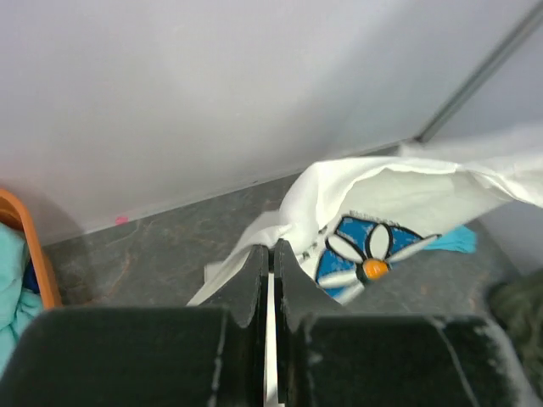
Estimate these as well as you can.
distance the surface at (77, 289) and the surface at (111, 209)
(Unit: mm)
Approximately 134 millimetres
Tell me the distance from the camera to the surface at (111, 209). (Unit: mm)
Approximately 555 millimetres
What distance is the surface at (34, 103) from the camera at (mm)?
Approximately 341 millimetres
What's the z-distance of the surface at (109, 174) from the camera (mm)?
Approximately 481 millimetres
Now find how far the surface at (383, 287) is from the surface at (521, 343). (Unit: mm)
Approximately 277 millimetres
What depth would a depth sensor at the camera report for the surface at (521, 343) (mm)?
Approximately 623 millimetres
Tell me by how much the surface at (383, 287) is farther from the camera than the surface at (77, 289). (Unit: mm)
Approximately 139 millimetres
